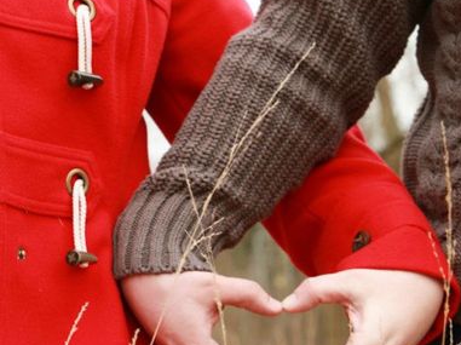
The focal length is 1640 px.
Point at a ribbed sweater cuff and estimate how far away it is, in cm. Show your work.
Location: (160, 236)
Edge pixels: (114, 236), (206, 236)
Size in the image = 206 − 114 = 92 px
True size ≈ 8.0 cm
Distance = focal length × true size ÷ size in the image = 1640 × 8.0 ÷ 92 = 142.6 cm
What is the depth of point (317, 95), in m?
1.49
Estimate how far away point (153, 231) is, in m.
1.42
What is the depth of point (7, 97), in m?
1.33
